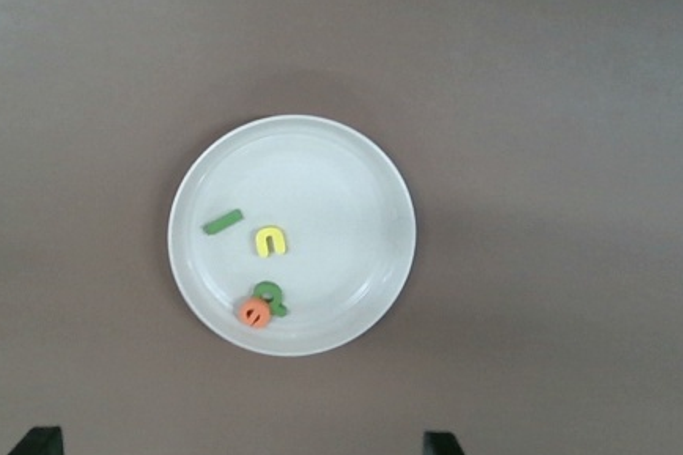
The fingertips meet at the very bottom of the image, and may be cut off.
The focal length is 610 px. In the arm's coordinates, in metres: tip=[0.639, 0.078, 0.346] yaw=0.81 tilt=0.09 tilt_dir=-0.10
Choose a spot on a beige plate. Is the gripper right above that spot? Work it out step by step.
Beige plate: at (354, 214)
Where the gripper would land: (247, 217)
Gap right in the image ≈ 0.088 m
Gap up in the image ≈ 0.000 m
Image right, in the arm's axes = (cos(yaw), sin(yaw)) = (cos(0.81), sin(0.81)) = (0.689, 0.724)
Image up, in the arm's axes = (-sin(yaw), cos(yaw)) = (-0.724, 0.689)
Move = gap right · image right + gap up · image up = 0.088 · (0.689, 0.724) + 0.000 · (-0.724, 0.689) = (0.061, 0.064) m
Target = tip + move = (0.639, 0.078) + (0.061, 0.064) = (0.700, 0.142) m
Distance to move = √(0.061² + 0.064²) = 0.088 m
Lined up (within 0.02 m)? 0.088 ≥ 0.02, so no
